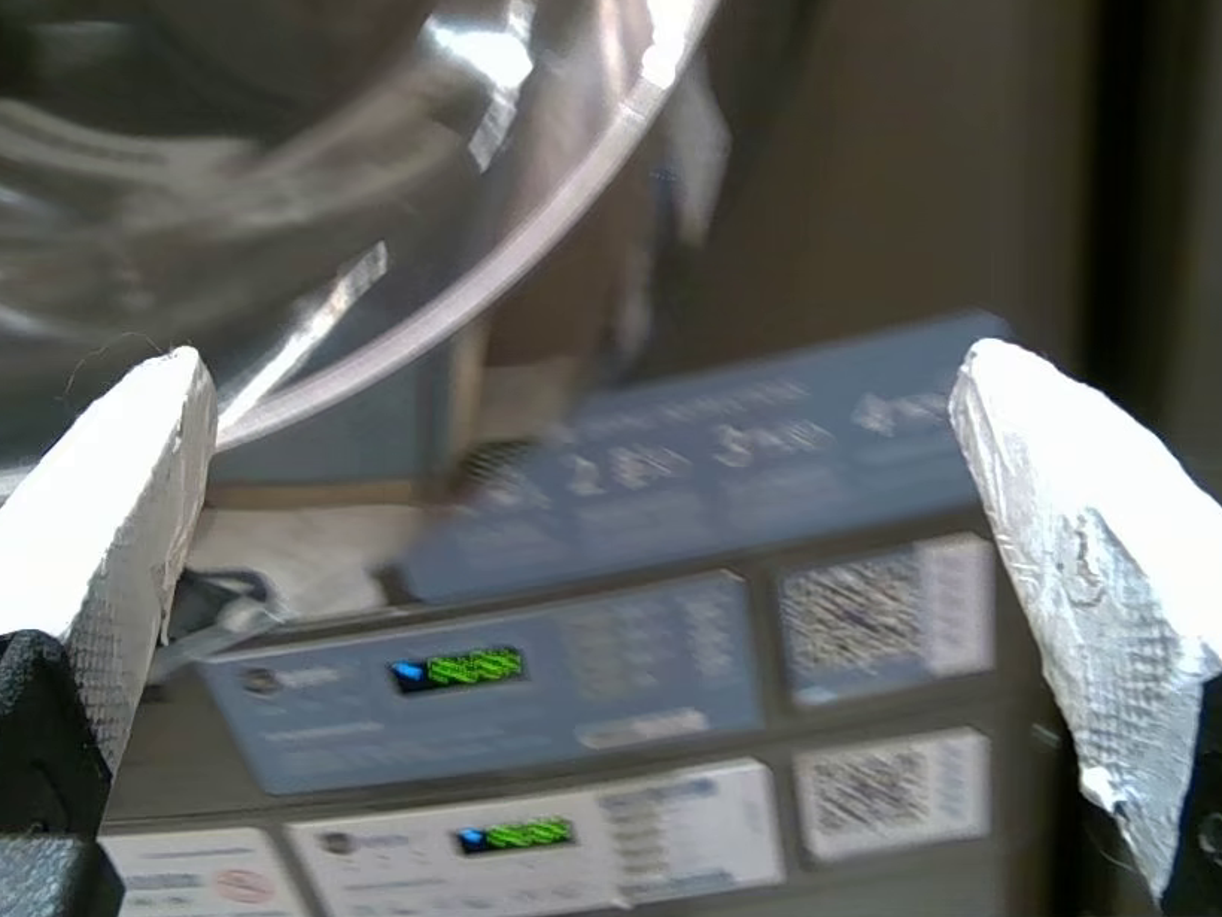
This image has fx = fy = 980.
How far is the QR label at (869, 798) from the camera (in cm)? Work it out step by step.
True size: about 10.7 cm
Endpoints: (800, 809), (988, 781)
Size in pixels = sqrt((988 - 800)^2 + (809 - 781)^2) = 190 px
Depth = focal length * true size / size in pixels = 980 * 10.7 / 190 = 55.2 cm
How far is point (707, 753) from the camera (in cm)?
52.7
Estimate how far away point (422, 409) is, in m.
0.427
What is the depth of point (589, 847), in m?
0.564
